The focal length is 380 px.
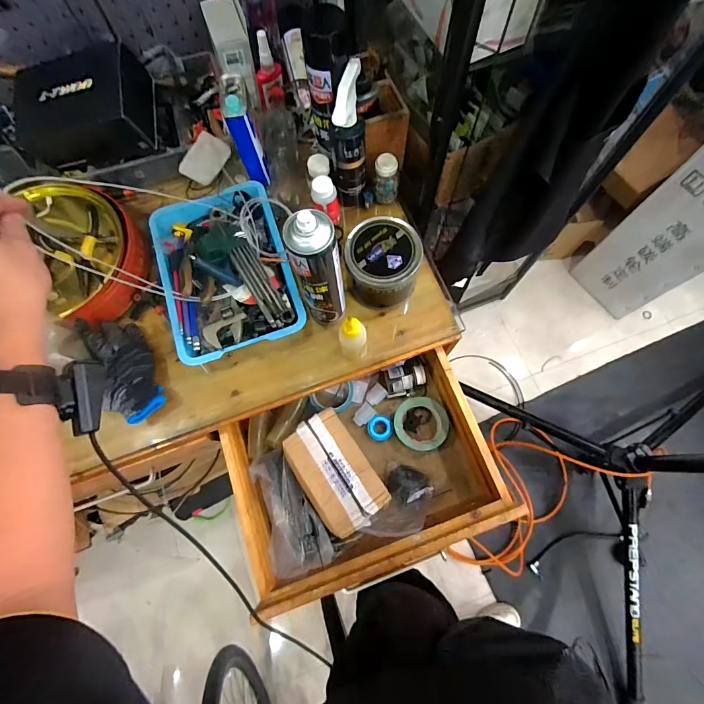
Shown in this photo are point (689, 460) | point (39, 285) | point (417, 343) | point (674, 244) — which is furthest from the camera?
point (674, 244)

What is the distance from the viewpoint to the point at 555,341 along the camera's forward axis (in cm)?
149.8

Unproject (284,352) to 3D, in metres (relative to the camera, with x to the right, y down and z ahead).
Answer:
(-0.121, 0.001, 0.679)

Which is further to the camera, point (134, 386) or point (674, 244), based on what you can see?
point (674, 244)

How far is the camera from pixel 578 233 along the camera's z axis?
4.782 feet

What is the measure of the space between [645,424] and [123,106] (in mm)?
1667

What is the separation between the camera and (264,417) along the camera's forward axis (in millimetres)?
772

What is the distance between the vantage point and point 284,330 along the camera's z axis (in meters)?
0.639

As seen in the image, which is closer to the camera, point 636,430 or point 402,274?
point 402,274

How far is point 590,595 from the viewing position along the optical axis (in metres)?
1.244

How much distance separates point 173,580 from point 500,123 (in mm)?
1665

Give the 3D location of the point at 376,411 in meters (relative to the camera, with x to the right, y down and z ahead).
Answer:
(0.052, 0.123, 0.791)

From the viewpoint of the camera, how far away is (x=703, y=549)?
1.250 meters

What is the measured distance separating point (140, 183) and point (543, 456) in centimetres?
141.1

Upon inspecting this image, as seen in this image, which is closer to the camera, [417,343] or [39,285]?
[39,285]

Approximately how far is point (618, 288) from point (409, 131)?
45.38 inches

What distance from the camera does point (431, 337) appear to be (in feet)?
2.256

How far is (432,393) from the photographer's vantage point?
0.805m

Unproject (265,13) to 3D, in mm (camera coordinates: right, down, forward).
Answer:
(-161, -633, 710)

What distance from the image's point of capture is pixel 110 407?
24.87 inches

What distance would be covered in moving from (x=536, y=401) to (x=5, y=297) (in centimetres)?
150.2

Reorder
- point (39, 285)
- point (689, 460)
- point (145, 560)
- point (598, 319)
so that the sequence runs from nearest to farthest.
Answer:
point (39, 285), point (689, 460), point (145, 560), point (598, 319)

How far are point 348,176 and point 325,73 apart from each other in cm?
15.8
